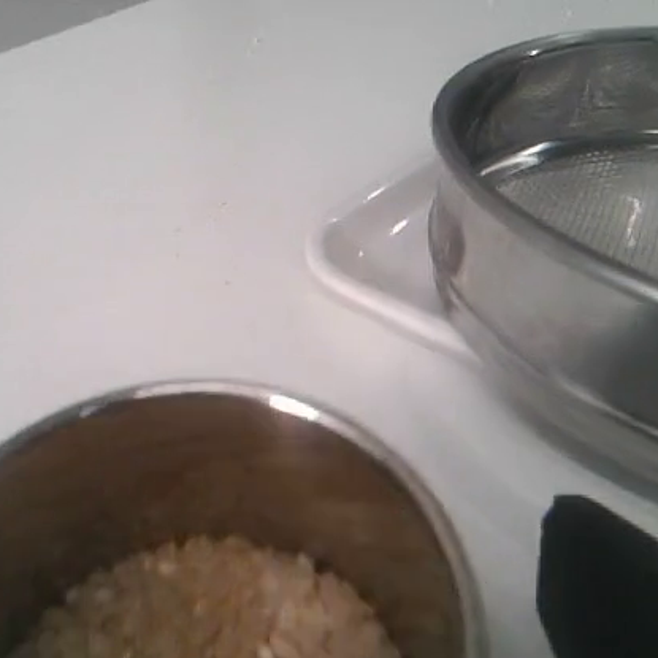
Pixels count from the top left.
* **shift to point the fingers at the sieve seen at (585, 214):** Right by 0.12 m, then up by 0.02 m.
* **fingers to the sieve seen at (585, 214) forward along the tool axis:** 0.17 m.
